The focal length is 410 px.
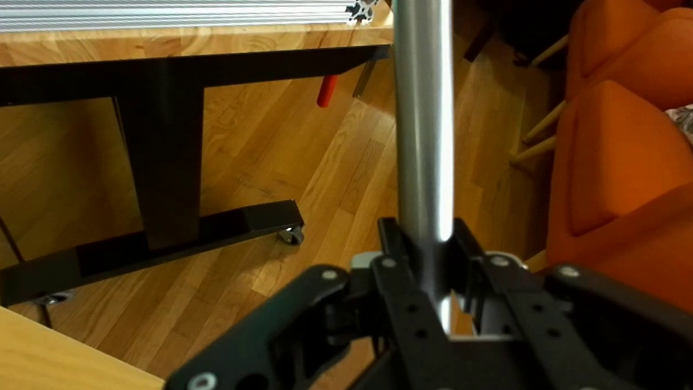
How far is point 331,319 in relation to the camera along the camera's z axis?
0.117 meters

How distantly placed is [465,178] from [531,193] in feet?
0.940

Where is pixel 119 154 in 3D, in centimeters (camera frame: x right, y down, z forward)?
(-59.6, -10.6, 108.9)

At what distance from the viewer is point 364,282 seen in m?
0.126

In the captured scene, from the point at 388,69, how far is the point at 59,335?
4.928 ft

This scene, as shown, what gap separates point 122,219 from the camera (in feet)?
3.301

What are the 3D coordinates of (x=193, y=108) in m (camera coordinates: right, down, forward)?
(-0.194, -0.110, 0.523)

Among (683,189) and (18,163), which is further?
(18,163)

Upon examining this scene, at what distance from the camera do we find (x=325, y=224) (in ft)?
3.868

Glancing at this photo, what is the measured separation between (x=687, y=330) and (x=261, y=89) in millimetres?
1348

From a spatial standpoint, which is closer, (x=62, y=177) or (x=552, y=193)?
(x=62, y=177)

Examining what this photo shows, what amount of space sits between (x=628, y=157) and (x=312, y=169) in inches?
33.72

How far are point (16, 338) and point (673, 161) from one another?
1398 mm

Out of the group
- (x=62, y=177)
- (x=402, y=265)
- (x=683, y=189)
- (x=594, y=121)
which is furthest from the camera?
(x=594, y=121)

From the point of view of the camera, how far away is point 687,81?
3.766 ft

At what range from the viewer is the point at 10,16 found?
36.1 centimetres

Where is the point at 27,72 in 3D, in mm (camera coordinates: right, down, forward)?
(-299, -115, 388)

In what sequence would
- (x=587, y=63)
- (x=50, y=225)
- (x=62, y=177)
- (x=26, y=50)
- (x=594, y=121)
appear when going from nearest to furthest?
(x=26, y=50) → (x=50, y=225) → (x=62, y=177) → (x=594, y=121) → (x=587, y=63)

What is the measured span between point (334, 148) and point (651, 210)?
2.764 ft

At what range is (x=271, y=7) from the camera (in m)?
0.463

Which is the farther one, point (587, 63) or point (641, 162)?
point (587, 63)

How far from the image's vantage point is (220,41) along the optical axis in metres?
0.430

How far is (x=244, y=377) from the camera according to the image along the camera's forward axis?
3.31 inches
